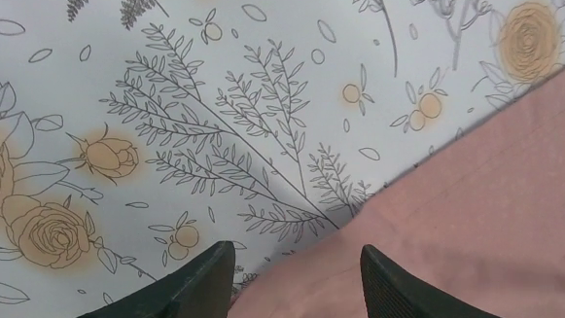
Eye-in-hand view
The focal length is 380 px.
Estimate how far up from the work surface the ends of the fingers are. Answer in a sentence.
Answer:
The drop is 0.030 meters.
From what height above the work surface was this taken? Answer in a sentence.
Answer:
The camera is at 0.167 meters.
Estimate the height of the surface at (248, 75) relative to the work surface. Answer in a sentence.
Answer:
Its height is 0.000 meters.
